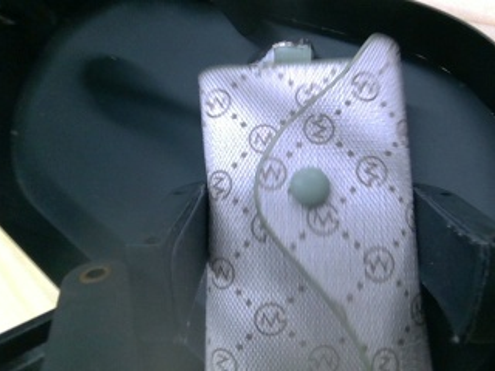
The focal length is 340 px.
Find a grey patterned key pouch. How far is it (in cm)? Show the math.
Location: (313, 305)
Edge pixels: (210, 206), (411, 202)
Span in pixels = sqrt((411 - 210)^2 + (206 - 202)^2) = 201 px
True span ≈ 5.3 cm
Distance from the camera = focal length * true span / span in pixels = 340 * 5.3 / 201 = 9.0 cm
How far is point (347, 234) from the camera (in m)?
0.085
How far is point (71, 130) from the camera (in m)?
0.196
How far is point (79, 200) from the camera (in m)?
0.181
